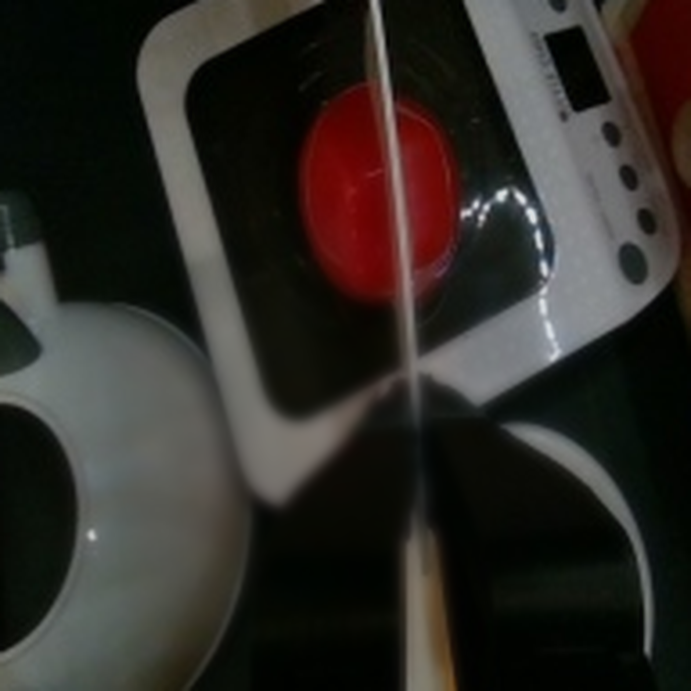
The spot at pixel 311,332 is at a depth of 24.5 centimetres.
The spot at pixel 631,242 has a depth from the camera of 23.8 centimetres.
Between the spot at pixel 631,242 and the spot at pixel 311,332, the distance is 14.2 centimetres.
